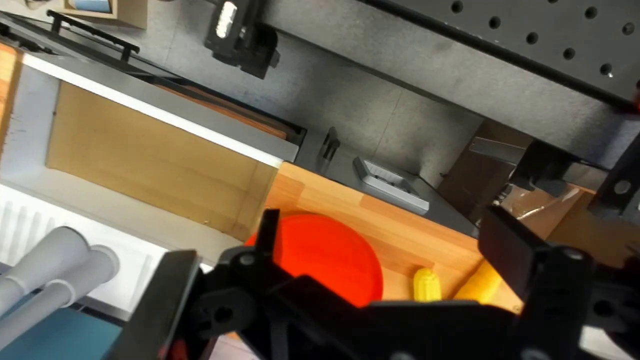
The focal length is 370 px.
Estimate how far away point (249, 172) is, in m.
0.540
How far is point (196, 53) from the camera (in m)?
1.010
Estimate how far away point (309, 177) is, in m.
0.445
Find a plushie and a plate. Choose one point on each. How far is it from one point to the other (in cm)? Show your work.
Plushie: at (479, 285), depth ≈ 44.6 cm
Plate: at (327, 254), depth ≈ 46.2 cm
Difference in the image plane ≈ 18.7 cm
Depth difference = 46.2 - 44.6 = 1.6 cm
Straight-line distance = sqrt(difference in the image plane^2 + depth difference^2) = sqrt(18.7^2 + 1.6^2) = 18.8 cm
